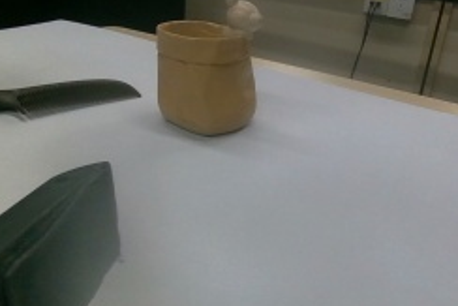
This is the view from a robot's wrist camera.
**Question:** Determine the physical width of the tan cup. Measure in centimeters. Roughly is fine. Number only.
**Answer:** 8

**Question:** What's the range from the camera to the tan cup in centimeters? Roughly is fine. Number only.
**Answer:** 31

